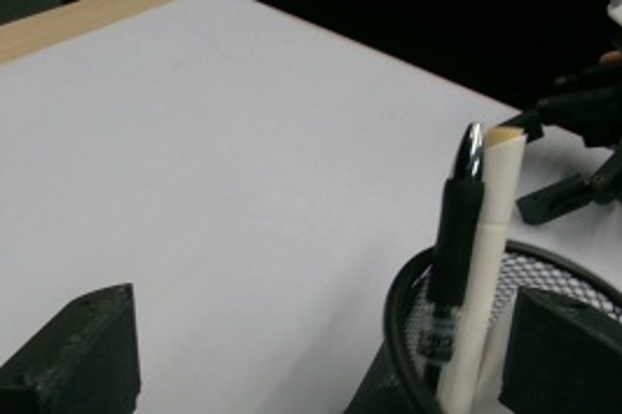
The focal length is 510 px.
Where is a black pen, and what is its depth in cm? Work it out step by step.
Location: (466, 183)
Edges: (432, 251), (469, 257)
Size in the image = √((469 − 432)² + (257 − 251)²) = 37 px
True size ≈ 1.1 cm
Depth = focal length × true size ÷ size in the image = 510 × 1.1 ÷ 37 = 15.2 cm
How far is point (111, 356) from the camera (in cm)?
8.2
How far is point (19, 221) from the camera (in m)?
0.279
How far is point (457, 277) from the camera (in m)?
0.153
